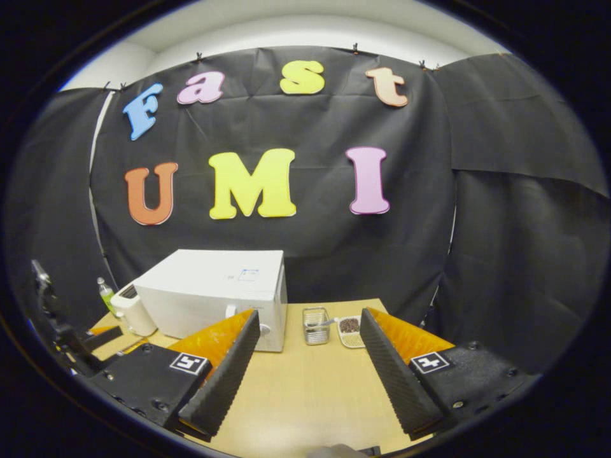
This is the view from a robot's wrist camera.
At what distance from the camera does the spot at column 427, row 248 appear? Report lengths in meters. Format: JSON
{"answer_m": 0.841}
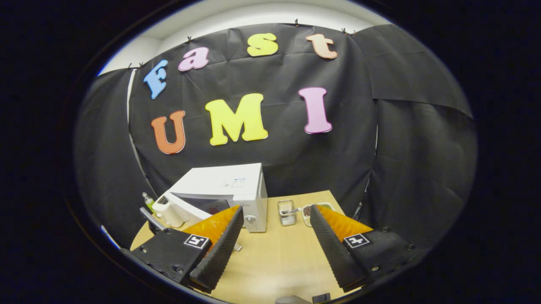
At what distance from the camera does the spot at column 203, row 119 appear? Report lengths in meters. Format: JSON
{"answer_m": 0.720}
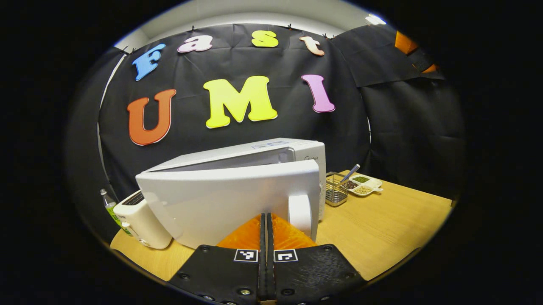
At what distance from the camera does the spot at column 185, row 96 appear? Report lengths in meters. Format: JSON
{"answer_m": 0.501}
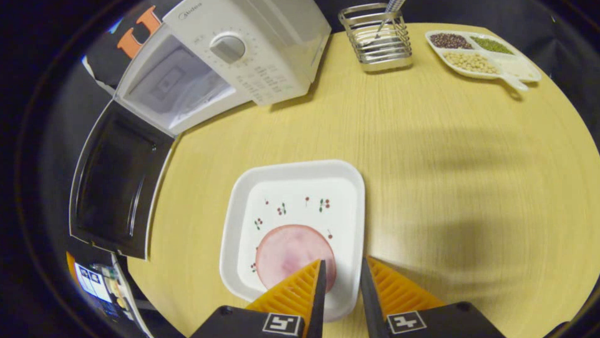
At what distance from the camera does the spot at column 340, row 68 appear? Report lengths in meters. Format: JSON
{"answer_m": 0.261}
